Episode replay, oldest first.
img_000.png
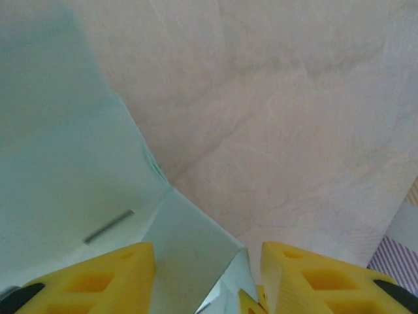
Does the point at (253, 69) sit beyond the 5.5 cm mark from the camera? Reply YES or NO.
YES

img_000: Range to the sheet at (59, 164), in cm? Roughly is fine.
10 cm

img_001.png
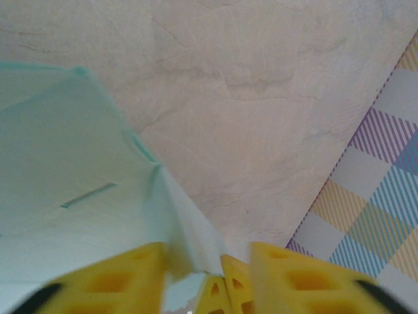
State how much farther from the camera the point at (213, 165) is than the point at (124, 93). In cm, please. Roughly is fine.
9 cm

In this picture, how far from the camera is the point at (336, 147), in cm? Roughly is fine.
46 cm

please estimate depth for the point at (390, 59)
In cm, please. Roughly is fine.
42 cm

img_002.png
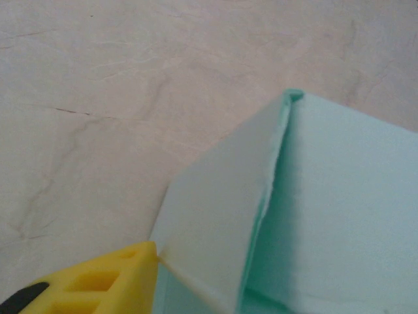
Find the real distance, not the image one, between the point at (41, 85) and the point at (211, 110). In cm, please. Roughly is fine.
10 cm

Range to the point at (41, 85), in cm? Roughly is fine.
14 cm

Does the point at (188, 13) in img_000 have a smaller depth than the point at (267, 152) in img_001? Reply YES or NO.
YES

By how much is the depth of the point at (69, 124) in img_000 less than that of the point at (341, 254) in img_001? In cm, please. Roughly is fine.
46 cm

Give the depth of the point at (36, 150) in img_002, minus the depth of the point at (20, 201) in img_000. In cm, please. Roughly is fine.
3 cm

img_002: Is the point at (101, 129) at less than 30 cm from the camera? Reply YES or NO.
YES

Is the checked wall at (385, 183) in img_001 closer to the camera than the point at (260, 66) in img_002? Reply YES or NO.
NO

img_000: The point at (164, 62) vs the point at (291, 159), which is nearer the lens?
the point at (164, 62)

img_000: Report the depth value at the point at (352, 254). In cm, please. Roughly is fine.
41 cm

